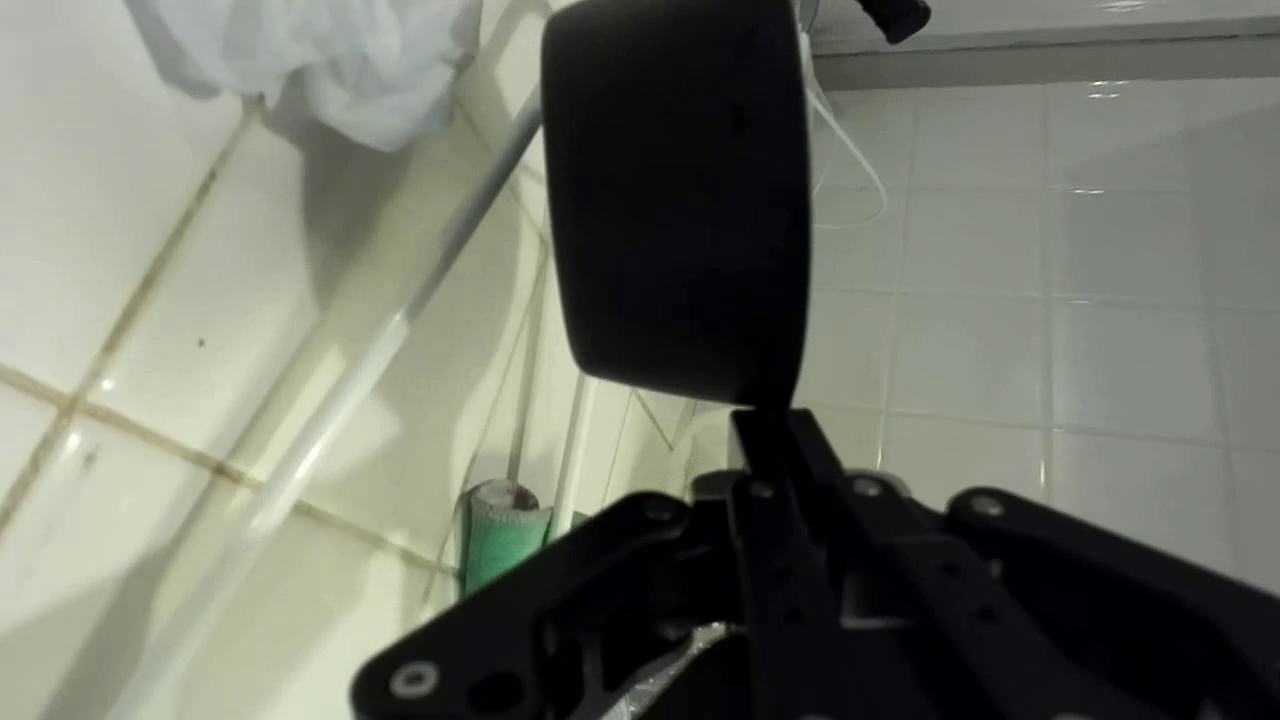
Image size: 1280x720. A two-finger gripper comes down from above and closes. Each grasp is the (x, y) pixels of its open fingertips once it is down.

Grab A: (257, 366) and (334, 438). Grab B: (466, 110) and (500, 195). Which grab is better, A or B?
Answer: B

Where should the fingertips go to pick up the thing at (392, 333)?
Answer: [[429, 124], [508, 255]]

